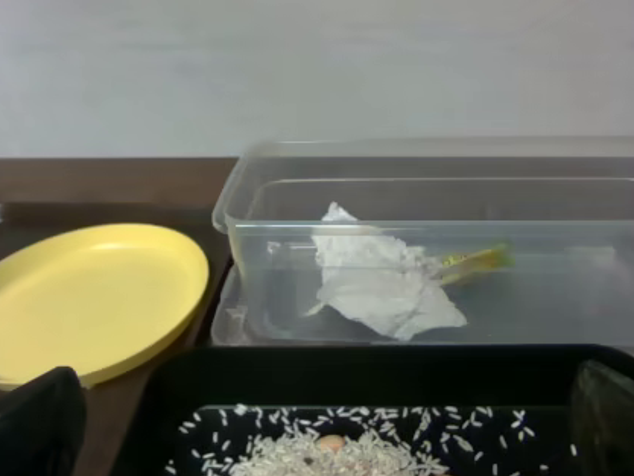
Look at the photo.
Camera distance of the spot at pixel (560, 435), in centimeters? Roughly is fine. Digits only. 27
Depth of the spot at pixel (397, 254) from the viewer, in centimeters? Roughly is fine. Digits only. 30
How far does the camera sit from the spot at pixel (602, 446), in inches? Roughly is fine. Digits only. 3
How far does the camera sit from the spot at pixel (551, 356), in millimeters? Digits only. 272
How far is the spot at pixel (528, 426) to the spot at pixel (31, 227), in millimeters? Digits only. 463
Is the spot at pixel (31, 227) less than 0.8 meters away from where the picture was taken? yes
